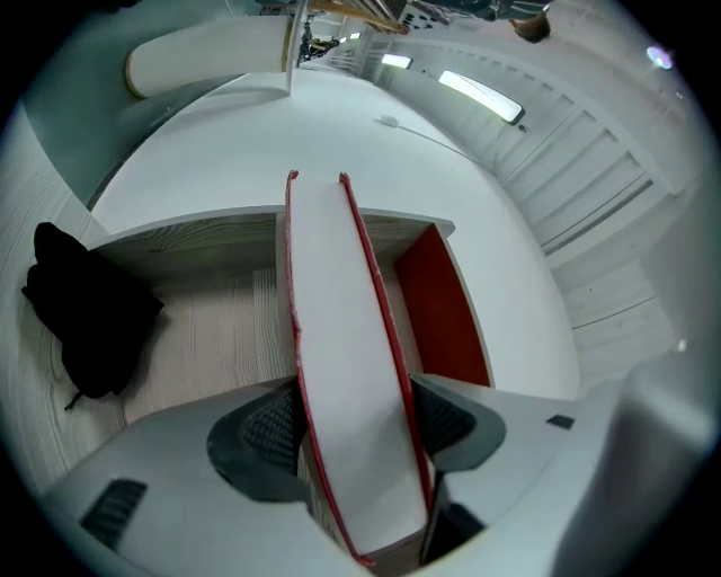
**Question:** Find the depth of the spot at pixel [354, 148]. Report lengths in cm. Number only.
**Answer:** 55.4

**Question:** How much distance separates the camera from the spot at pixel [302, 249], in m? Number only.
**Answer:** 0.100

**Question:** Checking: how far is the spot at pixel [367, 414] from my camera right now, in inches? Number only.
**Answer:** 2.9

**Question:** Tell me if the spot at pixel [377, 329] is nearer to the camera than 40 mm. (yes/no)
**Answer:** no

